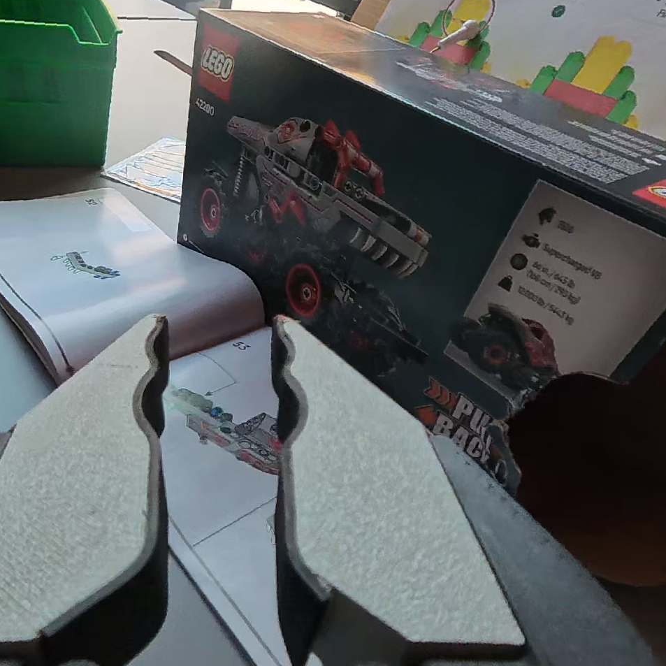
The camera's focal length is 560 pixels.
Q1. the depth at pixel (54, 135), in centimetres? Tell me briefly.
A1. The estimated depth of pixel (54, 135) from the camera is 41.0 centimetres.

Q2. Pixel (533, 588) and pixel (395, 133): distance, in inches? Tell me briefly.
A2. The actual distance between pixel (533, 588) and pixel (395, 133) is close to 7.9 inches.

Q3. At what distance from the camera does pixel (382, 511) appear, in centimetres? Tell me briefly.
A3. The camera sees pixel (382, 511) at a depth of 8.1 centimetres.

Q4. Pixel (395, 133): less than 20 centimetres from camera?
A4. No

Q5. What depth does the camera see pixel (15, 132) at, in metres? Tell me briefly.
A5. From where the picture was taken, pixel (15, 132) is about 0.394 metres away.

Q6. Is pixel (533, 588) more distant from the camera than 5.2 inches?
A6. No

